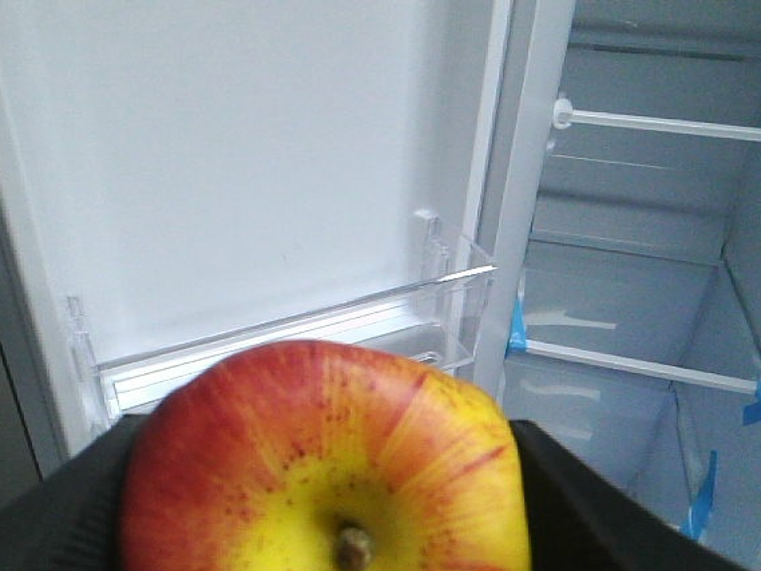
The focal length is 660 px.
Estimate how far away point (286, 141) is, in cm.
43.9
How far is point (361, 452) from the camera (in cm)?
9.4
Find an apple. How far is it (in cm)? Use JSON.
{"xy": [322, 491], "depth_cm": 9.3}
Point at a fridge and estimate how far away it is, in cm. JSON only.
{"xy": [500, 193], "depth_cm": 53.3}
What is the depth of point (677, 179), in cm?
103.3
